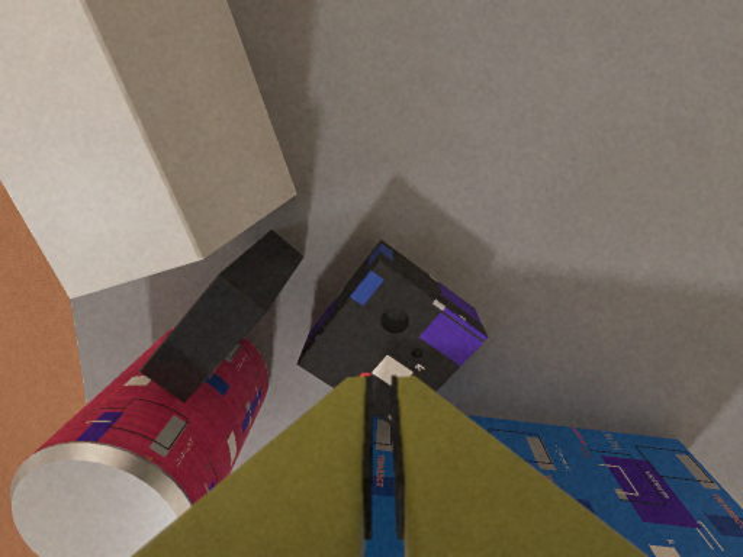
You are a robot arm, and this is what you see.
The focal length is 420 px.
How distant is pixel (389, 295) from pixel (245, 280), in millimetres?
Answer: ~68 millimeters
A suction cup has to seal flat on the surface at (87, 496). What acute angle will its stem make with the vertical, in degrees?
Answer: ~0 degrees
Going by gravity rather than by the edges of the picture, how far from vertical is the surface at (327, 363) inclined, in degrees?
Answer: ~90 degrees
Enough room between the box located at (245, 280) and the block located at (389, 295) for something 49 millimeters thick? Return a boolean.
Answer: False
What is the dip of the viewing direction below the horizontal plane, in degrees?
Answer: ~70 degrees
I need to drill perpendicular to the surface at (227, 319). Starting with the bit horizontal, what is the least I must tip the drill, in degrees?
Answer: ~90 degrees
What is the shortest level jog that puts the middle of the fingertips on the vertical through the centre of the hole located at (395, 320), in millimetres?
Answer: ~31 millimeters
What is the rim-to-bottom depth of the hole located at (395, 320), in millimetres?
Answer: ~6 millimeters
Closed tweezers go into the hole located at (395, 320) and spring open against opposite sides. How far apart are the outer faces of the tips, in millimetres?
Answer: ~14 millimeters
